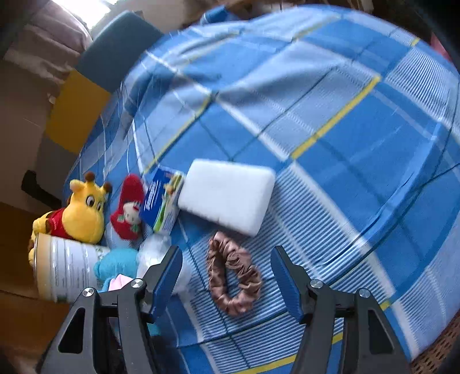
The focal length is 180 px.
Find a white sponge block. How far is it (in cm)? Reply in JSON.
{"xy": [227, 195], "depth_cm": 15.7}
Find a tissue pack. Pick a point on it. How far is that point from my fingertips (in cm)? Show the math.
Where the fingertips would meet: pixel (227, 249), depth ≈ 12.9 cm
Tissue pack: pixel (164, 204), depth ≈ 19.2 cm
Forward = object depth - fingertip depth = 19.2 - 12.9 = 6.3 cm
Right of the fingertips ≈ -7.1 cm
Down from the fingertips ≈ -3.3 cm
Straight-line distance = √(forward² + right² + down²) = √(6.3² + (-7.1)² + (-3.3)²) = 10.0 cm
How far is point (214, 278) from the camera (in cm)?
14.4
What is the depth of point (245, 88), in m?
0.20
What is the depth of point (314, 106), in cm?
14.9
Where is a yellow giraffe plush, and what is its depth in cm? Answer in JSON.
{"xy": [83, 213], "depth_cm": 26.2}
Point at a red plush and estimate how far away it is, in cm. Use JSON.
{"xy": [128, 213], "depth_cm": 22.7}
